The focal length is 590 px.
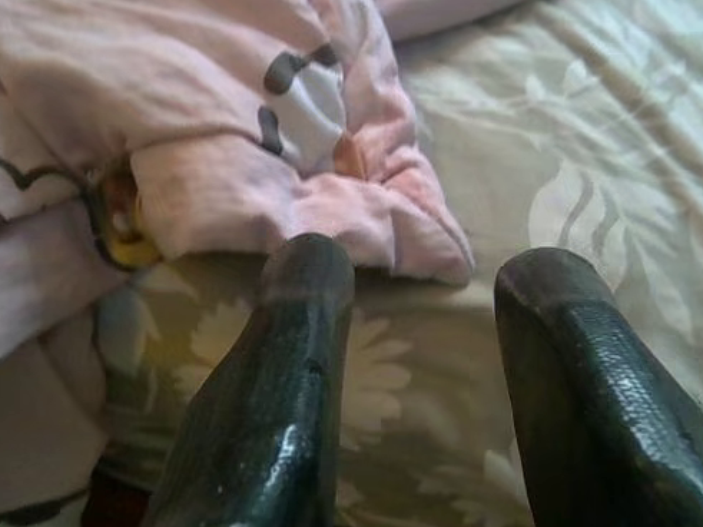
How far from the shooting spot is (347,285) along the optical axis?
9.4 cm

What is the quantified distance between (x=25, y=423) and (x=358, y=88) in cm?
20.3

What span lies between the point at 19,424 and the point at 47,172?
10.4cm

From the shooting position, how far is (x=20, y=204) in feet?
0.75

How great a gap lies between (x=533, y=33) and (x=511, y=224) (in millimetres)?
149

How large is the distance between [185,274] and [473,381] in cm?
14.0

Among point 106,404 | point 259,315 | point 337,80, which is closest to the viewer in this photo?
point 259,315

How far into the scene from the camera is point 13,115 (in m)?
0.23

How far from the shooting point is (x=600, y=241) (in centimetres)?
27.0

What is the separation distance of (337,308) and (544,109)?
271 millimetres

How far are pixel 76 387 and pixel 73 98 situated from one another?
0.426 feet

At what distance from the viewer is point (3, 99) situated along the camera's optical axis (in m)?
0.23

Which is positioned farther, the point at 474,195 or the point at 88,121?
the point at 474,195

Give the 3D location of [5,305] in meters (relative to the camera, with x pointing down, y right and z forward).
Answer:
(0.015, -0.128, 0.221)

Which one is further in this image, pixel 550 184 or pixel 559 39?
pixel 559 39

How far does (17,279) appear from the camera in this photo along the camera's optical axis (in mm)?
227

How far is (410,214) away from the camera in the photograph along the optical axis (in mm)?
247

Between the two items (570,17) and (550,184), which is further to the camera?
(570,17)

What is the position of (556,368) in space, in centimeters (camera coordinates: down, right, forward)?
(1.3, 2.5, 7.0)

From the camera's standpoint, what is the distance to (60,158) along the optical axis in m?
0.24

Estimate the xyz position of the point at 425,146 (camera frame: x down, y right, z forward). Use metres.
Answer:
(-0.061, 0.038, 0.300)

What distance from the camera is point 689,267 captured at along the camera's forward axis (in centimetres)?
26.3

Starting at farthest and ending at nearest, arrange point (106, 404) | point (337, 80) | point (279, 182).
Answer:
point (106, 404) > point (337, 80) > point (279, 182)
